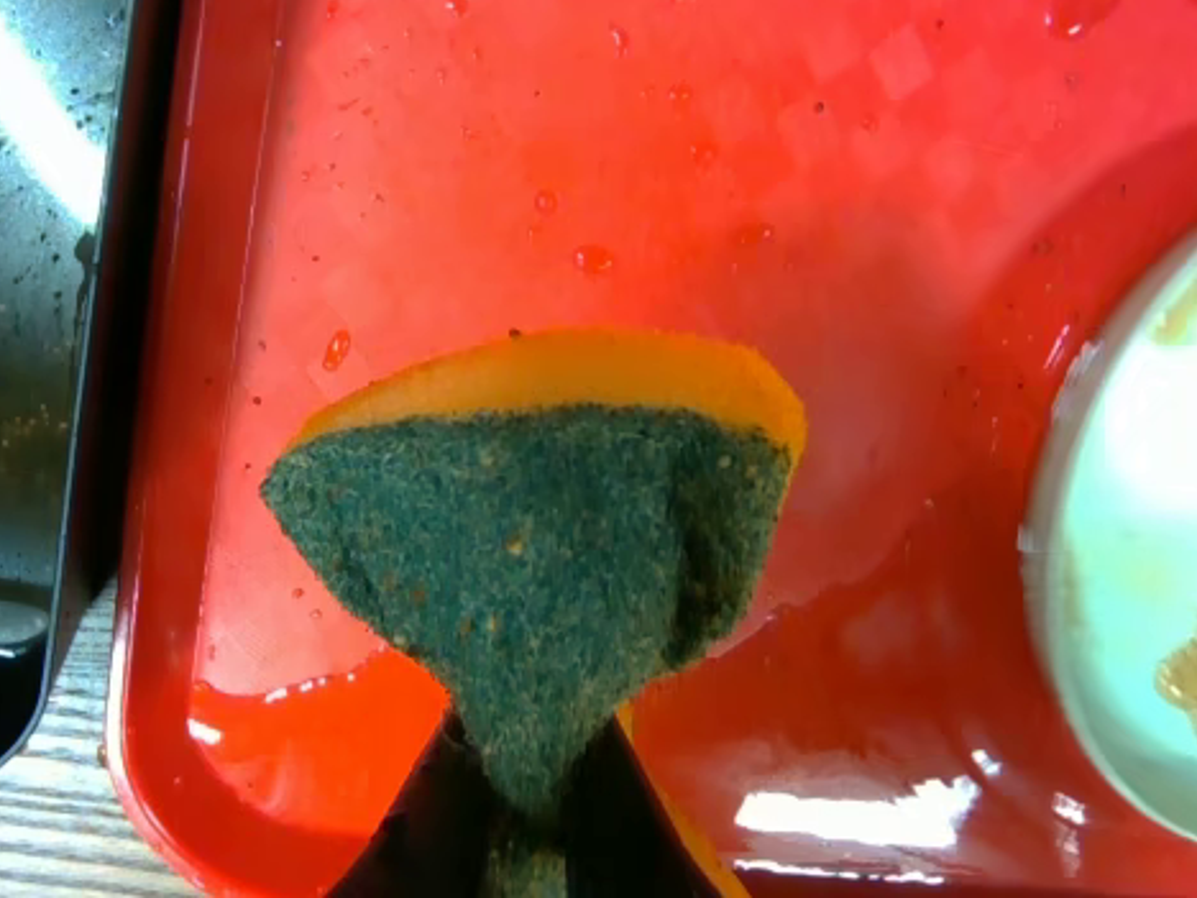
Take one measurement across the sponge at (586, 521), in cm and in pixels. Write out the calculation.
Actual size: about 4.0 cm
Opposite edges: (450, 357), (698, 656)
Size in pixels = sqrt((698 - 450)^2 + (656 - 357)^2) = 388 px
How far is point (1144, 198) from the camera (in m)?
0.191
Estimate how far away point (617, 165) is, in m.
0.174
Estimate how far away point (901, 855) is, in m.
0.222
